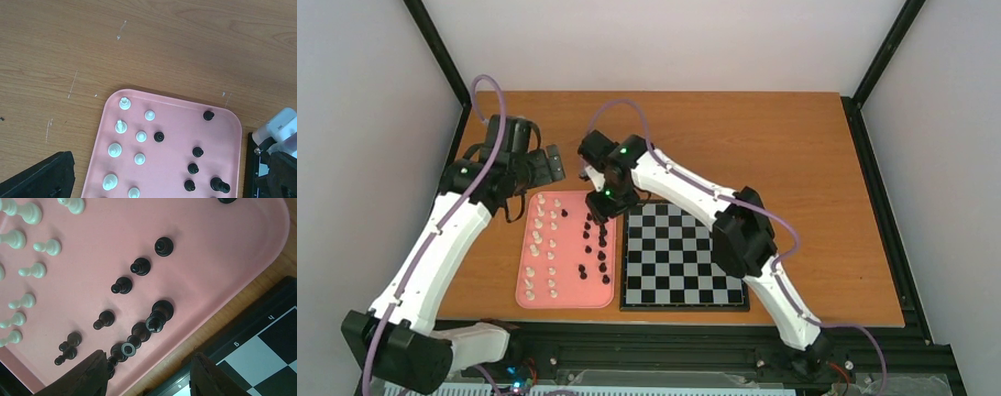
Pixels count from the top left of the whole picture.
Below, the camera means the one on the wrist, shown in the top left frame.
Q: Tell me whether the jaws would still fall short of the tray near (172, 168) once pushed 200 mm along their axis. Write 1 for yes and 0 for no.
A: 0
